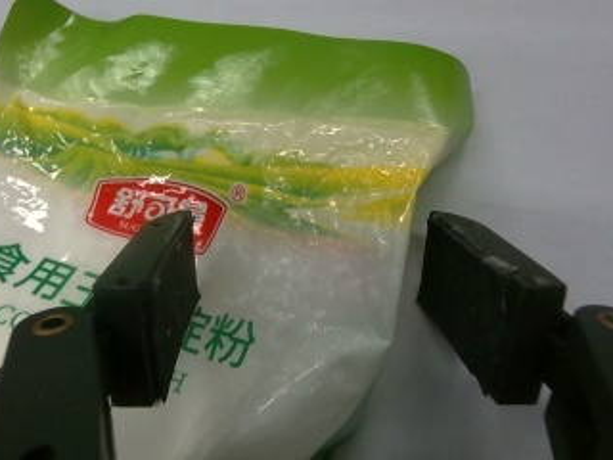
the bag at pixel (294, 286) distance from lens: 4in
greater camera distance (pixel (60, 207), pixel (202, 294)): pixel (60, 207)
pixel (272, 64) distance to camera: 5in
